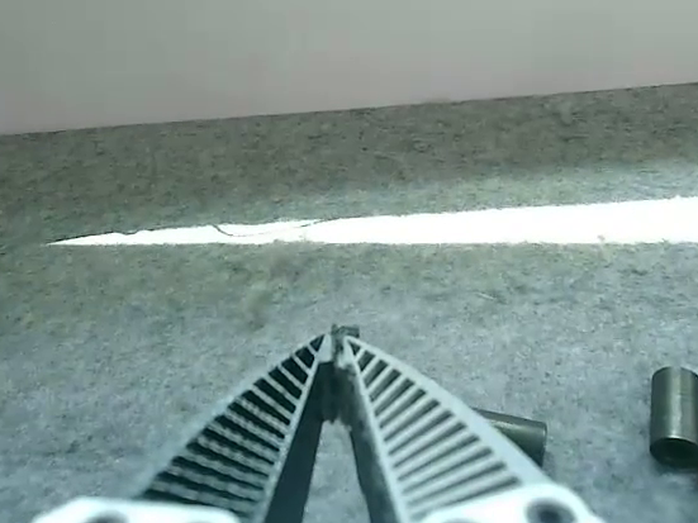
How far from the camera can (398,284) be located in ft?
0.963

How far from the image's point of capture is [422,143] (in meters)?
0.397

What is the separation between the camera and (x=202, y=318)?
0.290 meters

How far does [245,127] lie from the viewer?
44.3cm

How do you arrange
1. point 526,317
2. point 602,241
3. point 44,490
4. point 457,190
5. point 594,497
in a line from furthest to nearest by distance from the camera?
point 457,190 → point 602,241 → point 526,317 → point 44,490 → point 594,497

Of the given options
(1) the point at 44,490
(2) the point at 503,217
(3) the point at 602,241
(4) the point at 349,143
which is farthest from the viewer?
(4) the point at 349,143

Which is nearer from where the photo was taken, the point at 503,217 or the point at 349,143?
the point at 503,217

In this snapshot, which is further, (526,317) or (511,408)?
(526,317)

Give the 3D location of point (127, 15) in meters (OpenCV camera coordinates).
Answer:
(-0.159, -0.176, 0.414)

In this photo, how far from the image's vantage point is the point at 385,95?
0.441m

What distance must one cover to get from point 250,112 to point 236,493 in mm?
407

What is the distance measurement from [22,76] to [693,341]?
0.483 metres

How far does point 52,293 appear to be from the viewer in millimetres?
318

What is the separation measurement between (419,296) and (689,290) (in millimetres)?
128

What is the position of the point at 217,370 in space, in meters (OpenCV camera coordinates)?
(-0.060, 0.050, 0.263)

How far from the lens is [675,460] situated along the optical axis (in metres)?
0.203

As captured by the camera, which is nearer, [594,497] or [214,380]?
[594,497]

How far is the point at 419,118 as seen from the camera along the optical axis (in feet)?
1.397

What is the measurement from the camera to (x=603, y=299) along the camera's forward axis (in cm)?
27.0

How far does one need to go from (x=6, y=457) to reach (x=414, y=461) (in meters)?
0.219

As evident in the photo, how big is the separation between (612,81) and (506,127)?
0.100 metres

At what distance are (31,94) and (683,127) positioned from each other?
19.01 inches

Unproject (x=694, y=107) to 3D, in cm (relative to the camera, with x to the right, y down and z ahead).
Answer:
(24.5, -11.0, 39.6)
